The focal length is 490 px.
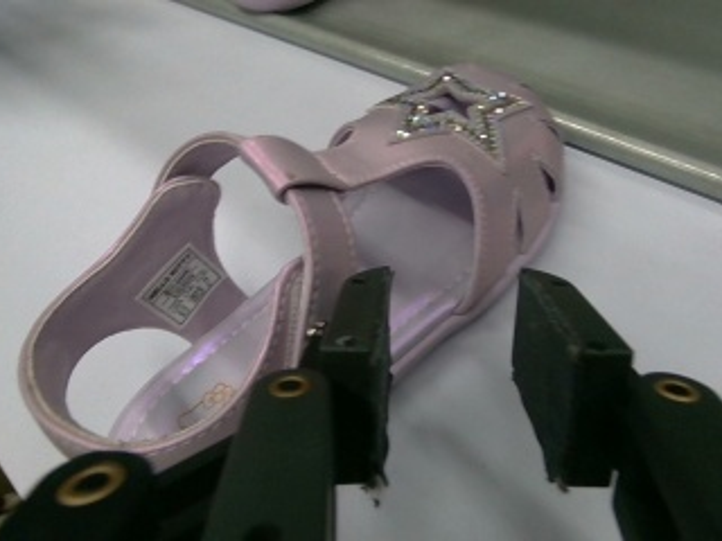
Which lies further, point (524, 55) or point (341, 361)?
point (524, 55)

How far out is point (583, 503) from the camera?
115mm

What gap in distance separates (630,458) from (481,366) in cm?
7.9

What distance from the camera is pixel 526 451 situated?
0.12 metres

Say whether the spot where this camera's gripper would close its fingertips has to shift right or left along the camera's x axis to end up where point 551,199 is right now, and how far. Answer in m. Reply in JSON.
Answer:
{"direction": "right", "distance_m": 0.044}

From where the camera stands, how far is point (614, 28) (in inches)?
8.77

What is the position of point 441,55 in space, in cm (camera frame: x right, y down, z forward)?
(3.9, -10.4, 23.4)

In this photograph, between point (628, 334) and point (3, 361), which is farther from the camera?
point (3, 361)

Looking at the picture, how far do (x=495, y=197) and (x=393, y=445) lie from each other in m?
0.07

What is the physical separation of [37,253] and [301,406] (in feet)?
0.62

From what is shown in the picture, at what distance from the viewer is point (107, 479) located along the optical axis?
0.188 ft

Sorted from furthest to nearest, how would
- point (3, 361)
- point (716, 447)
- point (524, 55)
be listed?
1. point (524, 55)
2. point (3, 361)
3. point (716, 447)

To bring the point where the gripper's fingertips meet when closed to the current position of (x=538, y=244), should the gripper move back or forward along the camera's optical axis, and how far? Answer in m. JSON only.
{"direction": "forward", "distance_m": 0.044}

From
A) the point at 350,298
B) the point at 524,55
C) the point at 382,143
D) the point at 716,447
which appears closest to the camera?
the point at 716,447

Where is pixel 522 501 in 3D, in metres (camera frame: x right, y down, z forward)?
(0.040, 0.058, 0.118)

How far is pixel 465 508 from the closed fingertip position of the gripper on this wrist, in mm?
54

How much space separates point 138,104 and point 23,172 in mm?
61

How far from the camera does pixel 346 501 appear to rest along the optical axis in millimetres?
127

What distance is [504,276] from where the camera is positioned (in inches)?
5.70

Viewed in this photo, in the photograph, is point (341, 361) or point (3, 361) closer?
point (341, 361)

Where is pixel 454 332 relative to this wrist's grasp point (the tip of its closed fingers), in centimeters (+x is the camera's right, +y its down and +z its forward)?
(1.0, 1.3, 3.8)

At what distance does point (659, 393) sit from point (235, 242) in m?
0.16

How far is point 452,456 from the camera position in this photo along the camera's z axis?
5.06 inches

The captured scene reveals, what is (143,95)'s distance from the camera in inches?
10.44

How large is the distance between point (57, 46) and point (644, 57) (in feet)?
1.09

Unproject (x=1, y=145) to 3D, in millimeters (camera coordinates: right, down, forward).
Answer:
(-179, -63, 262)

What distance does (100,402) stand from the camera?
161mm
